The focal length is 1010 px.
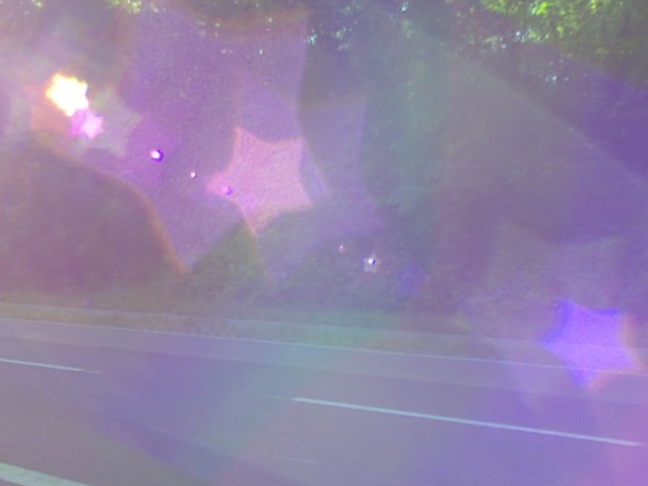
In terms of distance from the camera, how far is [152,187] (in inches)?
1168

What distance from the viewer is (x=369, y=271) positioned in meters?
20.4

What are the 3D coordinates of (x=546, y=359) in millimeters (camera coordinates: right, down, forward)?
(2387, 1214, 10918)

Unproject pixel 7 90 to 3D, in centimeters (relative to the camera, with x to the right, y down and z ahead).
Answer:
(-969, -453, 3030)

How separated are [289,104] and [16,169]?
27.9 ft

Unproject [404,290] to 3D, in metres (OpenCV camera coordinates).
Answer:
(1.41, 0.82, 17.89)

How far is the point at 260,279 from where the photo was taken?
19816 millimetres

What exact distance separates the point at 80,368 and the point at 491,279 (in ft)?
29.4

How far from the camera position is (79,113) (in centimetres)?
2612

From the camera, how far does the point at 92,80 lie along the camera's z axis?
26.5m

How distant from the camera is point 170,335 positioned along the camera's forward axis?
13850 mm

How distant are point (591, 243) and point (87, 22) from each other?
51.8 ft

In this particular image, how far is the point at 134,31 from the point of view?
29408 millimetres

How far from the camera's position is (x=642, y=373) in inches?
385

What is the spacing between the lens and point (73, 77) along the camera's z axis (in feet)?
96.2
